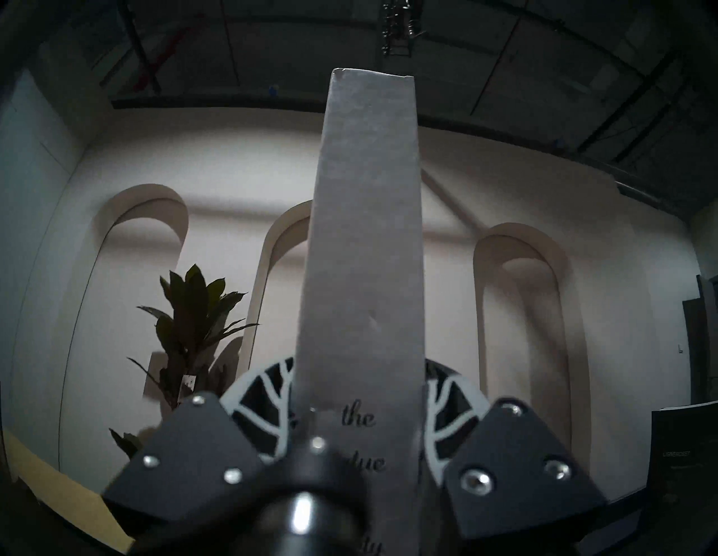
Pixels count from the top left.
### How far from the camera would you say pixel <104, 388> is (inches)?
Roughly 54.8 inches.

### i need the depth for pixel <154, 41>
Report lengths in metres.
Roughly 2.678 metres.

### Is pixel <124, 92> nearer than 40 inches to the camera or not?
No.

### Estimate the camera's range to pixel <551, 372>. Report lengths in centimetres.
Roughly 165.9 centimetres.

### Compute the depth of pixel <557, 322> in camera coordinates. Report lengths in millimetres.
Roughly 1783 millimetres.

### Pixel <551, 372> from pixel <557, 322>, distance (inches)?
Roughly 14.1 inches.

